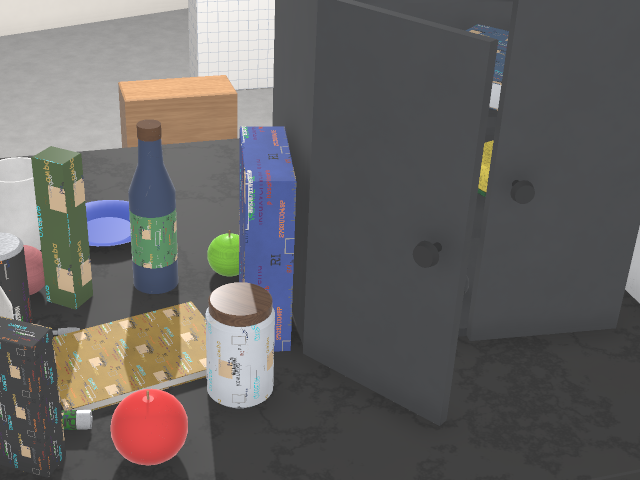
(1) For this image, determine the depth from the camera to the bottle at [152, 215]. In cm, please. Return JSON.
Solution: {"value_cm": 126}
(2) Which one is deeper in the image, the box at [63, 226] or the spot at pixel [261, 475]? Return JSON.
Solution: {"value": "box at [63, 226]"}
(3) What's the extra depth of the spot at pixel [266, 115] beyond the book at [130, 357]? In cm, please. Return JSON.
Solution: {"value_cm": 249}
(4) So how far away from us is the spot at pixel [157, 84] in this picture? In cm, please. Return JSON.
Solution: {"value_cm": 259}
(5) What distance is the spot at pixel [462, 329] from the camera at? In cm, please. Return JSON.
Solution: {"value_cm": 126}
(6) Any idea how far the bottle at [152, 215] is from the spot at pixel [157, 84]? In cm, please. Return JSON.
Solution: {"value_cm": 140}
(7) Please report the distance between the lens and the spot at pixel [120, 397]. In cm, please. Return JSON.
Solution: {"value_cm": 112}
